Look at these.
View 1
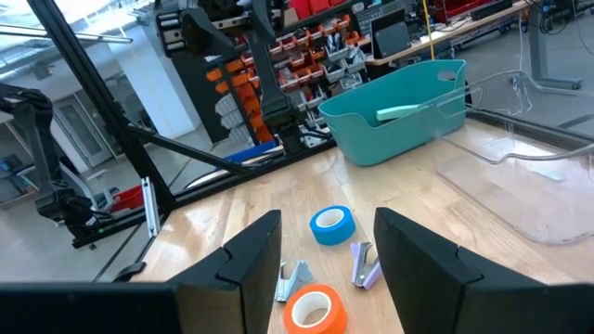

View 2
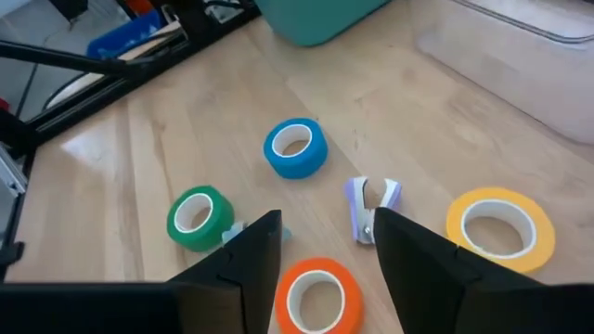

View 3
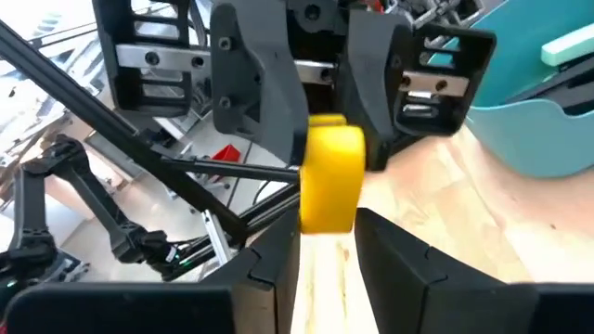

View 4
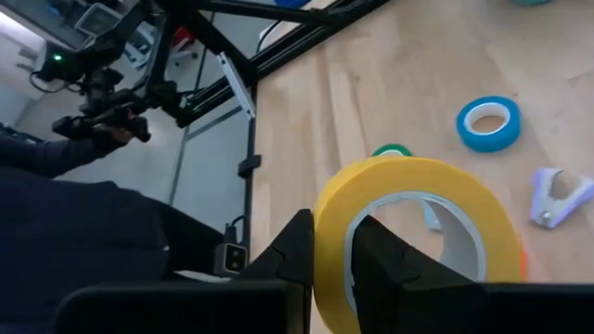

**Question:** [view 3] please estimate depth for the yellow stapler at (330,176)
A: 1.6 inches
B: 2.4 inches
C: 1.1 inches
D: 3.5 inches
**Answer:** D

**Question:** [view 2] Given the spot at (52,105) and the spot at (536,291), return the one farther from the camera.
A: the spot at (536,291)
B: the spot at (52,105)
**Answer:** B

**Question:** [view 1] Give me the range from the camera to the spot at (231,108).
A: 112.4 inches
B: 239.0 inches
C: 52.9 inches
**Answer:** A

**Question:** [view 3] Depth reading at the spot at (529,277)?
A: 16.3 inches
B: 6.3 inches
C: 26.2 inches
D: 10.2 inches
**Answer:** D

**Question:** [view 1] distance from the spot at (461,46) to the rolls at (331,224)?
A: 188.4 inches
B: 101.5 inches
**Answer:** A

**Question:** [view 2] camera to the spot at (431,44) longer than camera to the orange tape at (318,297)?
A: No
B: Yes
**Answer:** B

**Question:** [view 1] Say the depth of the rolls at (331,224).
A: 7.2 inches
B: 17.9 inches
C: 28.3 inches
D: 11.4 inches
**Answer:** B

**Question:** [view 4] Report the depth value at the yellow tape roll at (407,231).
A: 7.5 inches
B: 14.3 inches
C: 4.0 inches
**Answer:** B

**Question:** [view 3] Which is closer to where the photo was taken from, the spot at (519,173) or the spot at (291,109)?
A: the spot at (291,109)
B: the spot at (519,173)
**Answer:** A

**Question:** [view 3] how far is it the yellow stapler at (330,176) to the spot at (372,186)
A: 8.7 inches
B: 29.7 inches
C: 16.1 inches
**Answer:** C

